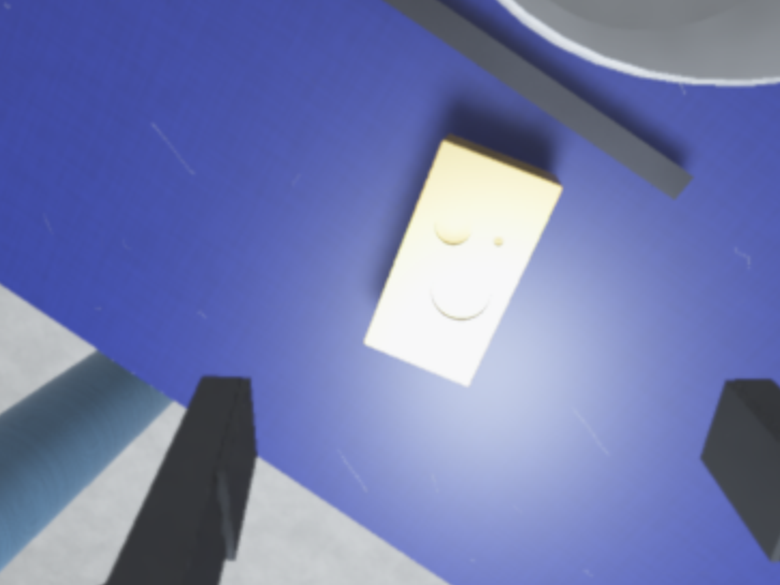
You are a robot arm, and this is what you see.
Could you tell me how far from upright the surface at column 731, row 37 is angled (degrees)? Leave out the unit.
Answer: 14
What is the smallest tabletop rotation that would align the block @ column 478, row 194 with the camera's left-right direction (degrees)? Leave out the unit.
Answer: 70
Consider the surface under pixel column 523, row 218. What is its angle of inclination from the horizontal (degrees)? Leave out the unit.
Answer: 0
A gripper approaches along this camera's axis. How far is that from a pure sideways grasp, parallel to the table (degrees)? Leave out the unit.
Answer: 70
